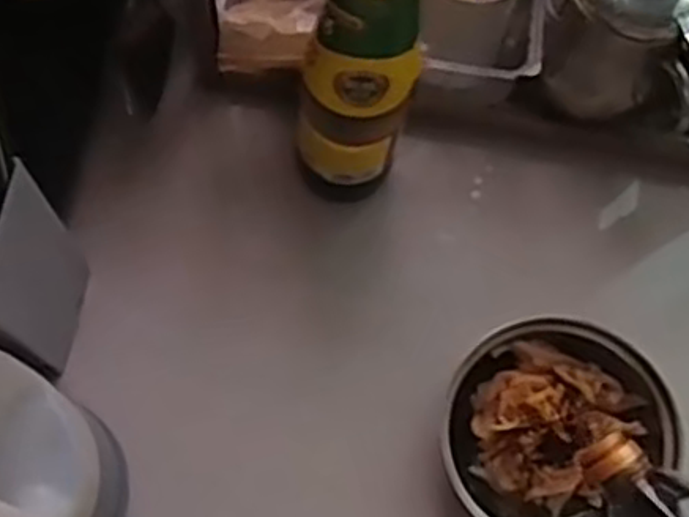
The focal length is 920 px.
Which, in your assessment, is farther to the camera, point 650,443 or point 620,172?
point 620,172

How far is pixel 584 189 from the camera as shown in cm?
68.1

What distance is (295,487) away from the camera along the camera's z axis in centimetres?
59.4

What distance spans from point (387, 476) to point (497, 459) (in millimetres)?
73

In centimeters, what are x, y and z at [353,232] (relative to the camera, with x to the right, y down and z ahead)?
(0.5, -1.8, 64.3)

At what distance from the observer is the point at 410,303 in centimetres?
62.9

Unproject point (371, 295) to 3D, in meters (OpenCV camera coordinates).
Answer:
(0.017, 0.025, 0.629)

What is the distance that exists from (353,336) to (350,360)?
1.6 centimetres

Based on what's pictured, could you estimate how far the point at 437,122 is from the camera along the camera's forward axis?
0.66 meters

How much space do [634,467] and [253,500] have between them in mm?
234

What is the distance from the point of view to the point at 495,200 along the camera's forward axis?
0.66 metres

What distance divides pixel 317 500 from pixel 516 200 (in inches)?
9.83

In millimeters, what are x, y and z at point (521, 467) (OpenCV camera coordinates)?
(107, 128, 571)

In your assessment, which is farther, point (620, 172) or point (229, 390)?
point (620, 172)

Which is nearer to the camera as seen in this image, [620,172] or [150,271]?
[150,271]

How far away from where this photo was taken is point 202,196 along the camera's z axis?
2.070 ft

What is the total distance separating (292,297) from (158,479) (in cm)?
15.1

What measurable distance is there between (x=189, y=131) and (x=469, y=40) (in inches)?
7.81

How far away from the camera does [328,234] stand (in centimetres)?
64.0

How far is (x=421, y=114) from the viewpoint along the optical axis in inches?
25.79

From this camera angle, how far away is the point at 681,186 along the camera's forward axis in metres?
0.68
